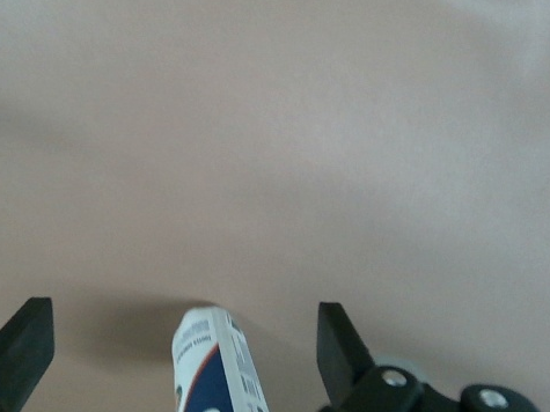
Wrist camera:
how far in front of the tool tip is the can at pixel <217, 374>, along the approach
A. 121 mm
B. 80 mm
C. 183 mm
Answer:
C. 183 mm
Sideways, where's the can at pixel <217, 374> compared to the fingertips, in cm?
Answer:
1.2 cm to the right.
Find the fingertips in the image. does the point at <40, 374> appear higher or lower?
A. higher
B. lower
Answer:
B. lower
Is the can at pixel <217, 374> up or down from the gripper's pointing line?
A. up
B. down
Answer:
B. down
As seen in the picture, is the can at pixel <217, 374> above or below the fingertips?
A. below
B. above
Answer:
A. below
